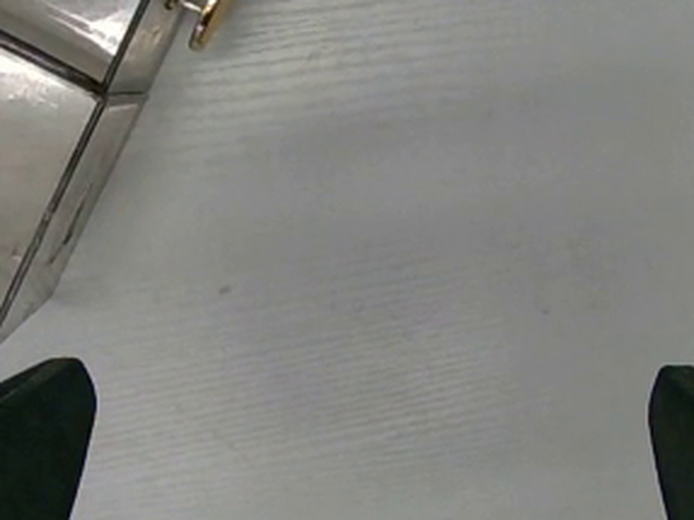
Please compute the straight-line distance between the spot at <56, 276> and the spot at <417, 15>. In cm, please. 14.8 cm
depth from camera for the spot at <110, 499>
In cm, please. 34.0 cm
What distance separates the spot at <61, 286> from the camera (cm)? 32.7 cm
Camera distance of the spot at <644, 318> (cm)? 33.6 cm
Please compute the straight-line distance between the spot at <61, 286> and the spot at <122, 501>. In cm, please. 8.0 cm
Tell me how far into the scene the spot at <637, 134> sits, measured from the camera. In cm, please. 32.5 cm
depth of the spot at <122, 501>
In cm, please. 34.0 cm
